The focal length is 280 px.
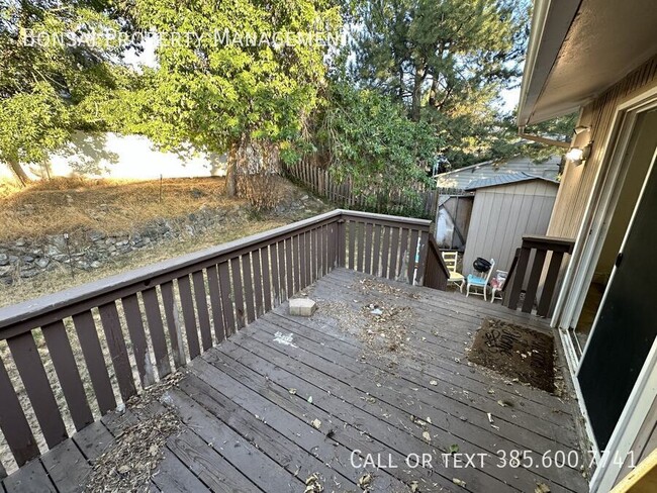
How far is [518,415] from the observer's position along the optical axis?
1723 mm

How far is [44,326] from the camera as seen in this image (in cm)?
137

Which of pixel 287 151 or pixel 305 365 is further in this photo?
pixel 287 151

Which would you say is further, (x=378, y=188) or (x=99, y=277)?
(x=378, y=188)

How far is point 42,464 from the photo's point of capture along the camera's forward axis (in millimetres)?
1408

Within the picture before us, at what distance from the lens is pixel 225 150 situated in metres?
6.64

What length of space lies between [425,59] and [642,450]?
11.4 metres

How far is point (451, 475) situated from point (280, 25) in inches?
245

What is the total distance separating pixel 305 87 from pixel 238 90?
3.82 feet

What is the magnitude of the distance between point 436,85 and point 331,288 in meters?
10.4

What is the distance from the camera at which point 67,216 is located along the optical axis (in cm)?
492

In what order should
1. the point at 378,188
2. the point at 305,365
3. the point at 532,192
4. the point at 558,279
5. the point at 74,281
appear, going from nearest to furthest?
the point at 305,365
the point at 558,279
the point at 74,281
the point at 532,192
the point at 378,188

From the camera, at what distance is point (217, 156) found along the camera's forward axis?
8.46 m

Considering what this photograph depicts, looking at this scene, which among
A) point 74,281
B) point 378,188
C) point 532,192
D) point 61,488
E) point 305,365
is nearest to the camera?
point 61,488

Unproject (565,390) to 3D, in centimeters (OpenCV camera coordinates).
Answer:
(161, 98, 192)

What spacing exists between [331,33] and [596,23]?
484 cm

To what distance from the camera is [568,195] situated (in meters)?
3.62

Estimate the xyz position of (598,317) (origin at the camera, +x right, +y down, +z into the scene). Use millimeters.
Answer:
(1673, 441, 1745)

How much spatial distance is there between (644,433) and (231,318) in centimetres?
243

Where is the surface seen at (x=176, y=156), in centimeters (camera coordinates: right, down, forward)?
(-414, -246, 768)

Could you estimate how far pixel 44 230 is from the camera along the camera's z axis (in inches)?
179

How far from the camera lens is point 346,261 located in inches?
156
